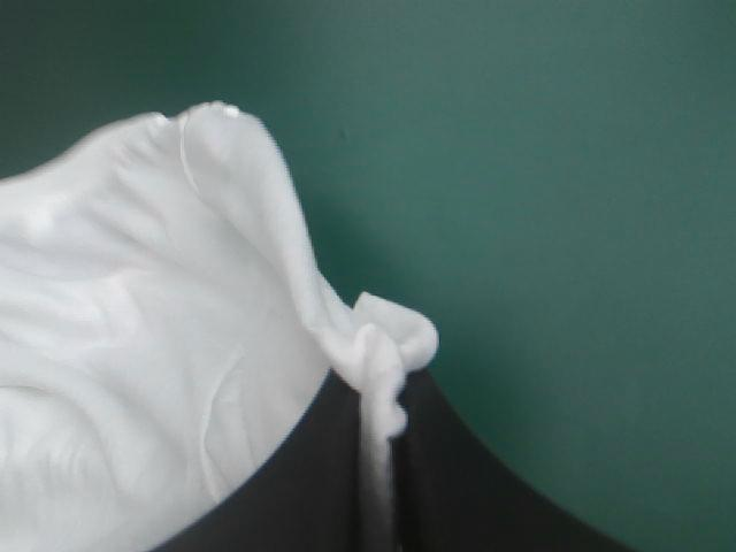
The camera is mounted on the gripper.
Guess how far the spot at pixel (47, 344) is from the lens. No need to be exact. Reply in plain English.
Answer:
The spot at pixel (47, 344) lies at roughly 22 cm from the camera.
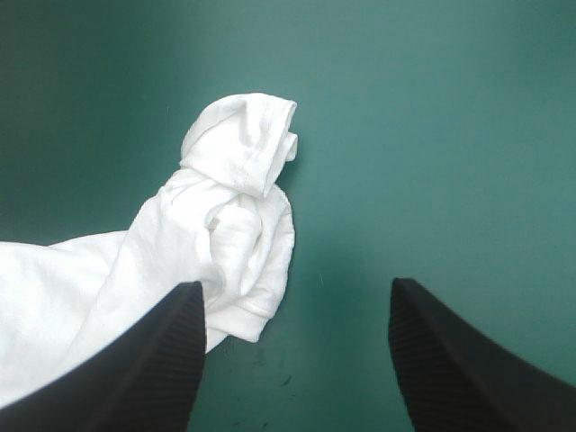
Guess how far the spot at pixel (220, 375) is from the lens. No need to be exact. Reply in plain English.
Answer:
The spot at pixel (220, 375) lies at roughly 31 cm from the camera.
